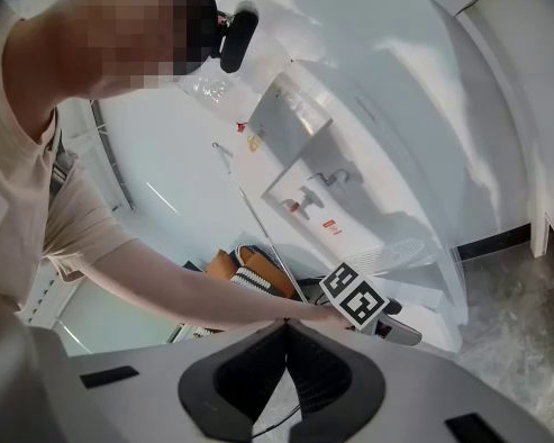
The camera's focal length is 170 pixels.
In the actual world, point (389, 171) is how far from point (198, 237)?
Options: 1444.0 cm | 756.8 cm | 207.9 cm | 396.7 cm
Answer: 207.9 cm
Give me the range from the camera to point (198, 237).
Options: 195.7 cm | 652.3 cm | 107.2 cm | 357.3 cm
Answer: 195.7 cm
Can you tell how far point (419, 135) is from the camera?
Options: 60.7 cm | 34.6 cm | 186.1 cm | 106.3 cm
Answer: 34.6 cm
